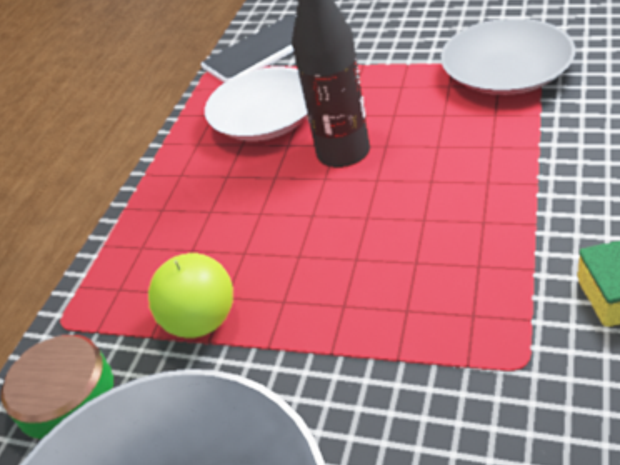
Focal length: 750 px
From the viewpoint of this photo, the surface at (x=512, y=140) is 767 mm away.
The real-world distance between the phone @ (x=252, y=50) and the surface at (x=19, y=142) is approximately 1560 mm.
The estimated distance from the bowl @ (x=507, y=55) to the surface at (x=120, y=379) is 564 mm.
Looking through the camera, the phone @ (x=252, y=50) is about 976 mm away.
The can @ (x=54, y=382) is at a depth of 606 mm.
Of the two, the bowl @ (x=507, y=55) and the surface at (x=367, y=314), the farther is the bowl @ (x=507, y=55).
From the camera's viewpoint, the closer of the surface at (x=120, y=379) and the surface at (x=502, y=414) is the surface at (x=502, y=414).
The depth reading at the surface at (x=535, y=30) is 865 mm.
